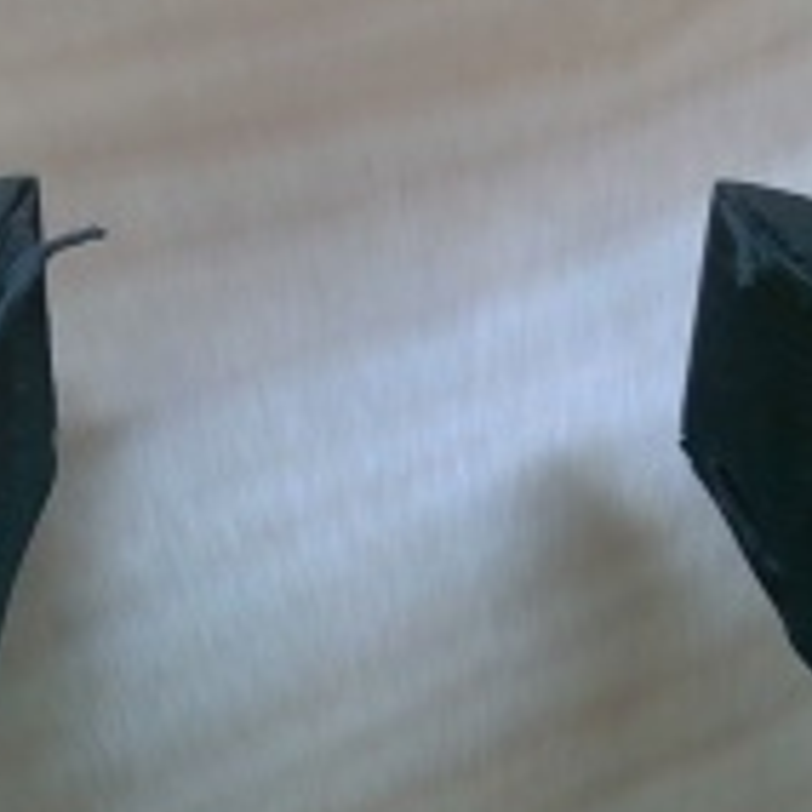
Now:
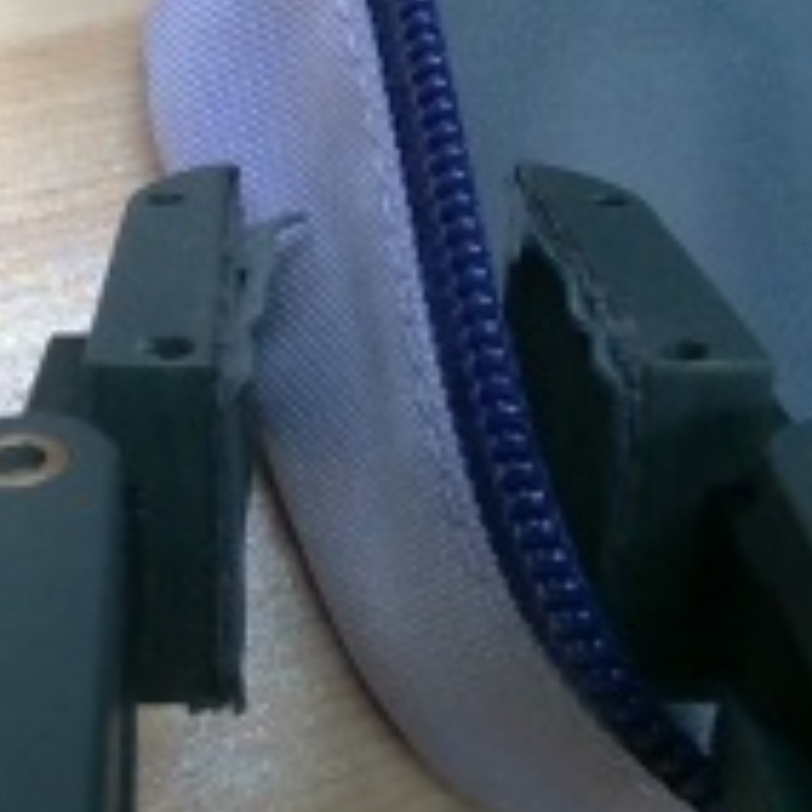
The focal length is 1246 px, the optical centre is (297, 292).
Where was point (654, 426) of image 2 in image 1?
on the gripper
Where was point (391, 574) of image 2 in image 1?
out of view
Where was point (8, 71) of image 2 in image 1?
out of view
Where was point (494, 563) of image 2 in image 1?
out of view
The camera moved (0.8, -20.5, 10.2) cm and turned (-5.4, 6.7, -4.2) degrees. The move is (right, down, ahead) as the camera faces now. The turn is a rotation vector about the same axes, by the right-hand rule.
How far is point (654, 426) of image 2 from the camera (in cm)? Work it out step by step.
Same point in image 1: it moves with the camera, so can't triangulate
Estimated depth ≈ 7.3 cm
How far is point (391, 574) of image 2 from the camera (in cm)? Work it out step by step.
Same point in image 1: out of view, so can't triangulate
Estimated depth ≈ 8.7 cm
